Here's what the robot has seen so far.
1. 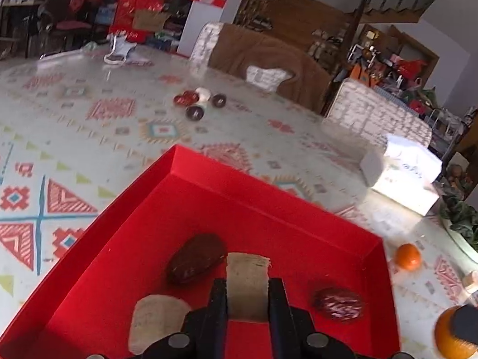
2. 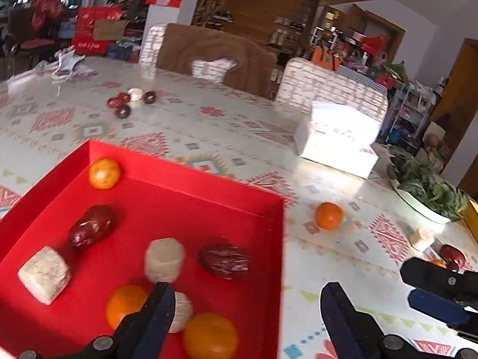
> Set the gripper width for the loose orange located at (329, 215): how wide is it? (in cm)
3.6 centimeters
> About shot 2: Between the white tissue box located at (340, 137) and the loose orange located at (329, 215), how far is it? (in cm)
19.6 centimeters
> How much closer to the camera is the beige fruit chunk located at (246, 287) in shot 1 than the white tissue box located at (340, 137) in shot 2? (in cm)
34.1 centimeters
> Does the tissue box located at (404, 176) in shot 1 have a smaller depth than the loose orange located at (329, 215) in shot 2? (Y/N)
N
